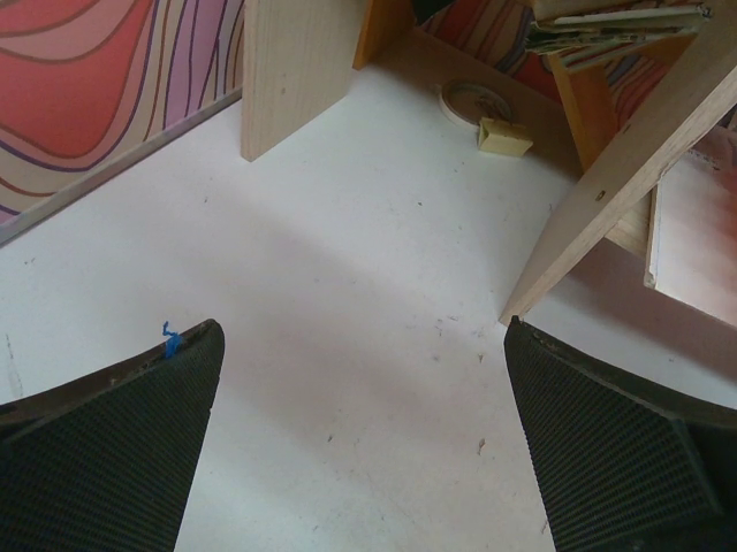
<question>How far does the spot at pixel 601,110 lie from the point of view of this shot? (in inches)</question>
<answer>19.4</answer>
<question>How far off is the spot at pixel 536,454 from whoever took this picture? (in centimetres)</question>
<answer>12.2</answer>
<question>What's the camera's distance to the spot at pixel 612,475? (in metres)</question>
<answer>0.084</answer>
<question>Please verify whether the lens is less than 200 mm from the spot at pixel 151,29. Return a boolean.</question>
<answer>False</answer>
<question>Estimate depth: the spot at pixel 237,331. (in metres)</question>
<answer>0.293</answer>
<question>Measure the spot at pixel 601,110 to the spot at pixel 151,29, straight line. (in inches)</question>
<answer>17.9</answer>
